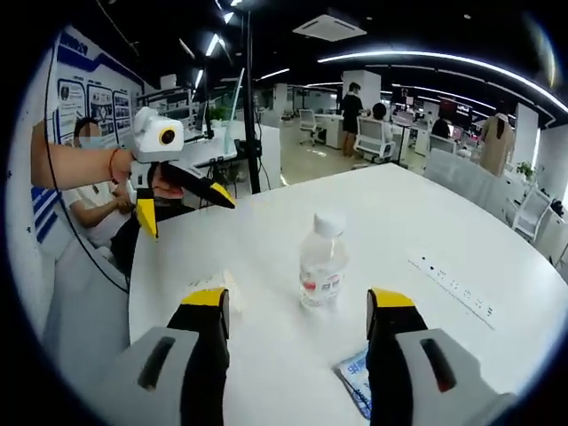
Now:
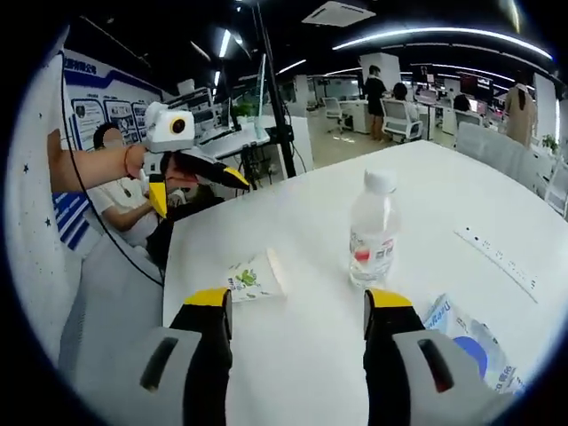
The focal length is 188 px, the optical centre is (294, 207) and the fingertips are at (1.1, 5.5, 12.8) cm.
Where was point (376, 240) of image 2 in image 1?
[322, 274]
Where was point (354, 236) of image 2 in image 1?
[303, 268]
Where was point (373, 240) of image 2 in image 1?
[319, 273]
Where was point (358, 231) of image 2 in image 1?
[307, 265]
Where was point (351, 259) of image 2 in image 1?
[301, 287]
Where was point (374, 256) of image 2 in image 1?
[321, 287]
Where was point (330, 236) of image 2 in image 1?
[287, 261]
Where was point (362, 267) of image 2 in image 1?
[310, 295]
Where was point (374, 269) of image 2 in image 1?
[323, 297]
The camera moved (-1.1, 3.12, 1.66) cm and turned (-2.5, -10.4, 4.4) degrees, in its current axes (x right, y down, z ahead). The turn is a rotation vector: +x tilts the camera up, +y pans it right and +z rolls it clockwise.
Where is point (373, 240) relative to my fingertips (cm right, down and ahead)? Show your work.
In image 1: (319, 273)
Lens distortion: too large to triangulate
Depth ≈ 18.0 cm
Right of the camera ≈ 8.2 cm
Down from the camera ≈ 3.4 cm
From the fingertips = (right, down, depth) - fingertips = (8.2, 3.4, 18.0) - (1.1, 5.5, 12.8) = (7.1, -2.1, 5.2) cm
Is that point where the fingertips would close? no
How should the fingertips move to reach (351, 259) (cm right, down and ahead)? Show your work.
In image 1: (301, 287)
Lens distortion: too large to triangulate
Depth ≈ 23.3 cm
Right of the camera ≈ 7.6 cm
Down from the camera ≈ 6.9 cm
From the fingertips = (right, down, depth) - fingertips = (7.6, 6.9, 23.3) - (1.1, 5.5, 12.8) = (6.5, 1.4, 10.5) cm
Is that point where the fingertips would close? no
